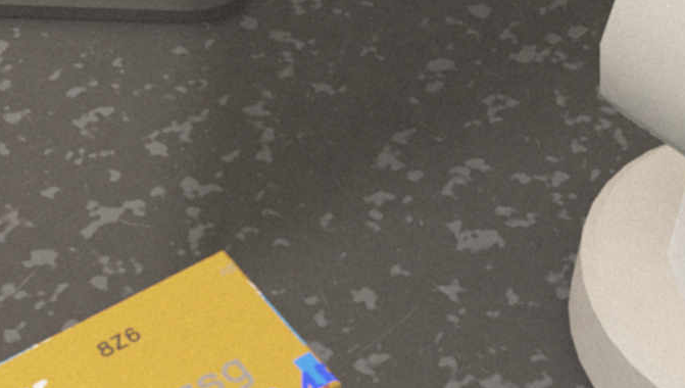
farther from camera: the point at column 630, row 166 or the point at column 618, row 5?
[A] the point at column 618, row 5
[B] the point at column 630, row 166
B
The point at column 158, row 224 vs the point at column 155, row 309: is the first one nearer the camera?
[A] No
[B] Yes
A
is the camera less than 1300 mm away from the point at column 101, row 196
[A] Yes
[B] No
A
What is the distance between the camera and the point at column 624, row 131?
[A] 580 mm
[B] 966 mm
[C] 349 mm
A
How far is the point at column 665, row 149 from me, looking through this camera?
[A] 277 mm
[B] 147 mm
[C] 524 mm
C
Distance of the point at column 665, row 149 relative to the point at column 624, row 131?
[A] 57 mm
[B] 37 mm
A
Estimate the true distance between the point at column 101, row 196 and the point at column 630, row 166.
[A] 368 mm
[B] 185 mm
[C] 731 mm
B
